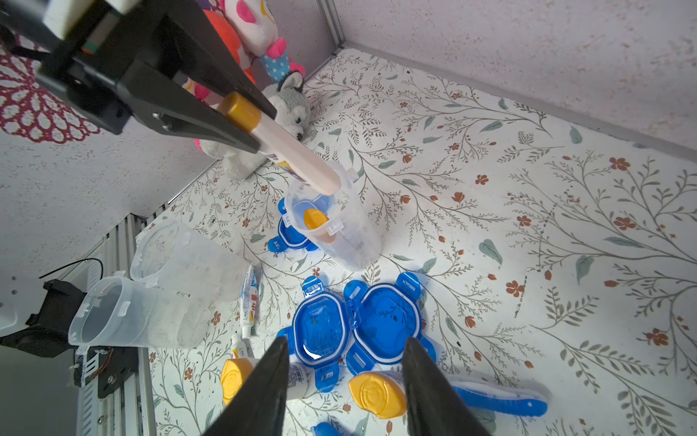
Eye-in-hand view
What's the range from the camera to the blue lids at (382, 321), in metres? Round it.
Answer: 0.31 m.
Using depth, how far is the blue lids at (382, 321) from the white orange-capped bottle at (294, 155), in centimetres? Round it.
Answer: 22 cm or so.
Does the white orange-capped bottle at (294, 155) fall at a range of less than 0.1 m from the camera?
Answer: no
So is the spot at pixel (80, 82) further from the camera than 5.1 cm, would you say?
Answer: yes
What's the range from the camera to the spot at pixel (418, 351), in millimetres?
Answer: Estimated at 84 mm.
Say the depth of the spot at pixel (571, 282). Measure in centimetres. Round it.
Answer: The camera is 26 cm from the spot at pixel (571, 282).
